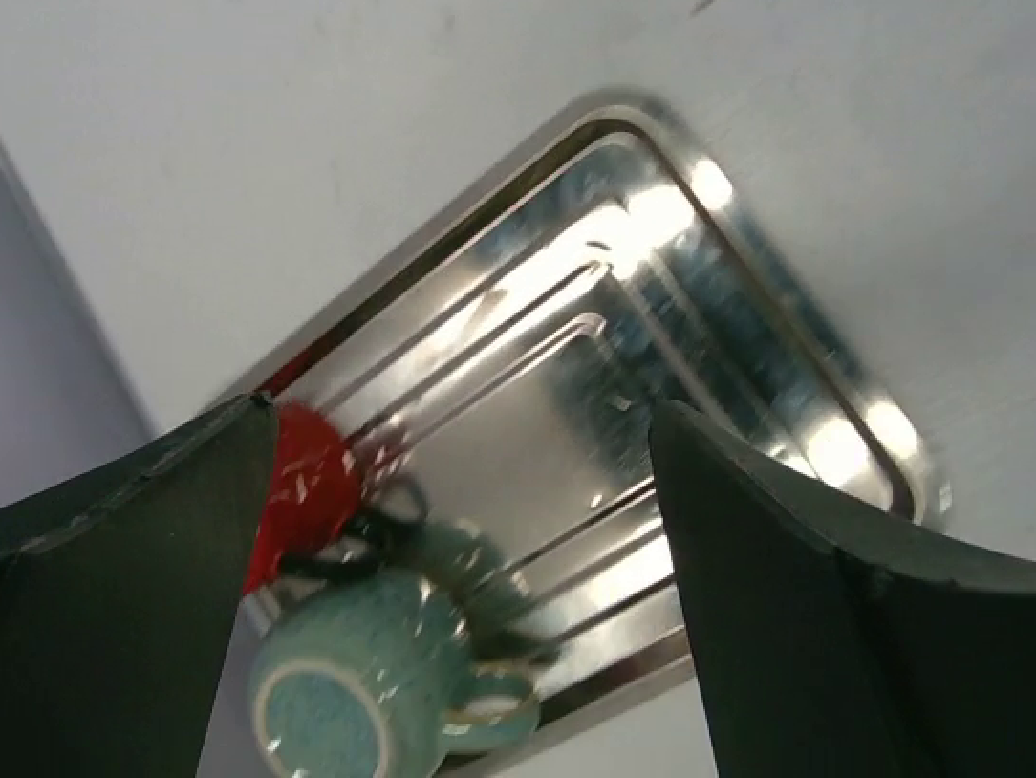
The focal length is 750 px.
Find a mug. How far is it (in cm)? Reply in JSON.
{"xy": [366, 681], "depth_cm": 33.5}
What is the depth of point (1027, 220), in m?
0.307
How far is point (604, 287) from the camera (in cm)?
36.6
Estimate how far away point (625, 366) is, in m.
0.367
